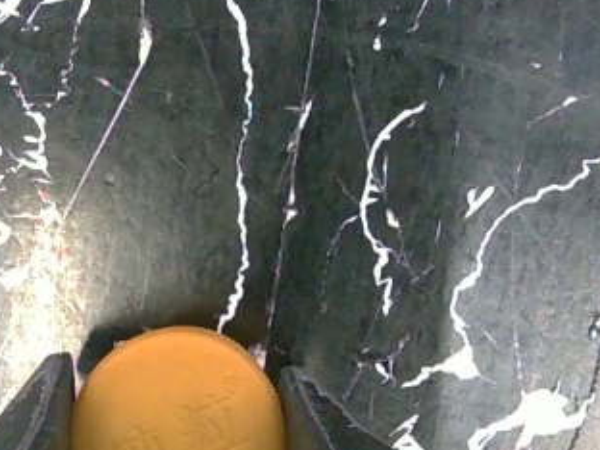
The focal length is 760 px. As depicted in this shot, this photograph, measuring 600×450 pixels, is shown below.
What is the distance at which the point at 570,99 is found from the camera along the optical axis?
0.483 feet

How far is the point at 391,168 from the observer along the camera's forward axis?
5.84 inches

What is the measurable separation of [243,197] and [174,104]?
0.023m

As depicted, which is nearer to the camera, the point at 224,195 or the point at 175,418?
the point at 175,418

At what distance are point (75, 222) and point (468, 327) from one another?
3.17 inches

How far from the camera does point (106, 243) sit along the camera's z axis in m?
0.150

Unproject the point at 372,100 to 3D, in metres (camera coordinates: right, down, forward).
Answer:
(0.013, -0.023, 0.147)

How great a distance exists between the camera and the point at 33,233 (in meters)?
0.150

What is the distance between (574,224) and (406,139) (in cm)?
3.5

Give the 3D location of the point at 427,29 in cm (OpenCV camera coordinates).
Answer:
(2.3, -3.6, 14.6)

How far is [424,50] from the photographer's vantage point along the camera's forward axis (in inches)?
5.78

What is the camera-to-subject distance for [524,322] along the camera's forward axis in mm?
150

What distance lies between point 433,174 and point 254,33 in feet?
0.141

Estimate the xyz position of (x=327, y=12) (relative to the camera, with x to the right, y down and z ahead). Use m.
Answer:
(0.005, -0.040, 0.146)

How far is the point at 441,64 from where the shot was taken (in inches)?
5.78

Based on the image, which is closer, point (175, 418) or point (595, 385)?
point (175, 418)

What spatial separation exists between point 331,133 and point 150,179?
36 millimetres

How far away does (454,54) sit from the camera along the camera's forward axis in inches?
5.78

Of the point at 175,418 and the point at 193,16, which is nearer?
the point at 175,418

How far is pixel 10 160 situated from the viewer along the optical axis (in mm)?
149

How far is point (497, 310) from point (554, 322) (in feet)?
0.036
